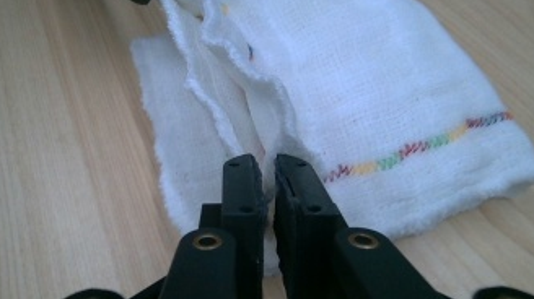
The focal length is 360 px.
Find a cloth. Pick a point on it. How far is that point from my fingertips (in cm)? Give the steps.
Where the fingertips would meet: pixel (263, 179), depth ~ 11.2 cm
Cloth: pixel (306, 65), depth ~ 15.1 cm
Ahead = object depth - fingertip depth = 15.1 - 11.2 = 3.9 cm
Right of the fingertips ~ 2.2 cm
Down from the fingertips ~ -4.6 cm
Straight-line distance = sqrt(ahead**2 + right**2 + down**2) = sqrt(3.9**2 + 2.2**2 + (-4.6)**2) = 6.4 cm
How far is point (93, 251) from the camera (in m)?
0.14
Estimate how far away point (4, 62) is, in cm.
18.3
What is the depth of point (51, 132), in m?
0.16
